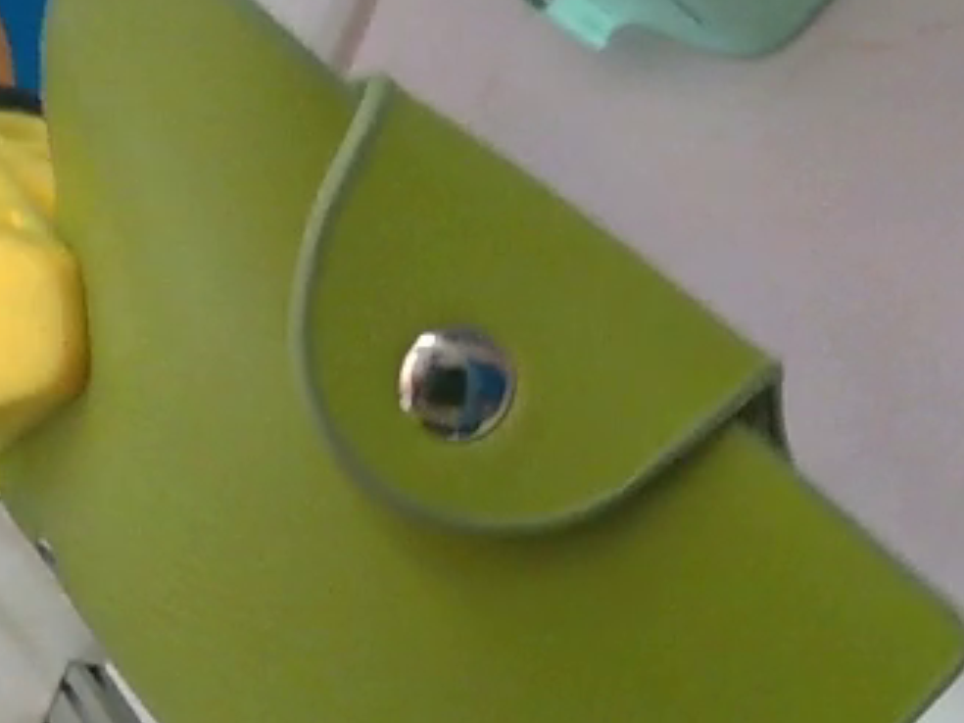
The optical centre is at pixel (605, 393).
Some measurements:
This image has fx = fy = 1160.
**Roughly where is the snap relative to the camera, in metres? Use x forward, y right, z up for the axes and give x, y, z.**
(0.102, -0.013, 0.001)

